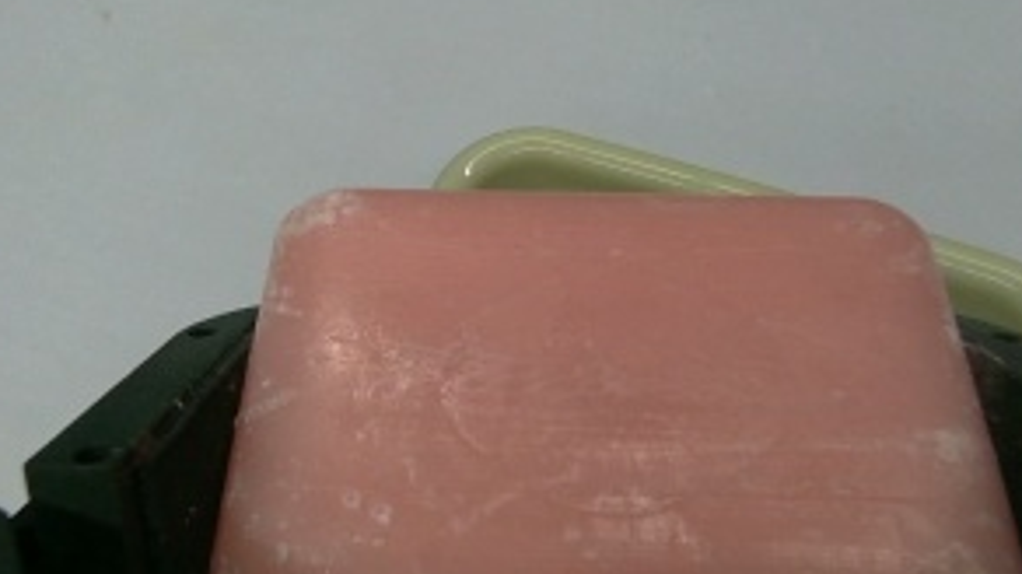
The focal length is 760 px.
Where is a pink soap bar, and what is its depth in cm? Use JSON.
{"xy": [614, 467], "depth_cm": 6.8}
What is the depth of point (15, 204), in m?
0.20
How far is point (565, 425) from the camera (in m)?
0.07
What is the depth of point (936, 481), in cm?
6.8
